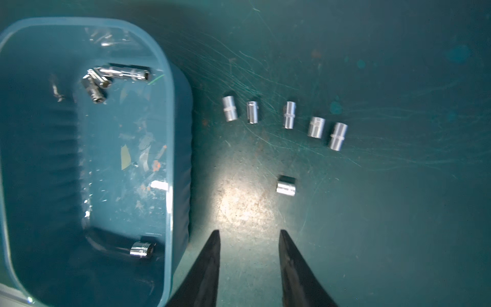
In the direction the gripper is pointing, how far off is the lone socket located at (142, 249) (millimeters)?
About 71 millimeters, forward only.

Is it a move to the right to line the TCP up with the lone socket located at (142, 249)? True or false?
false

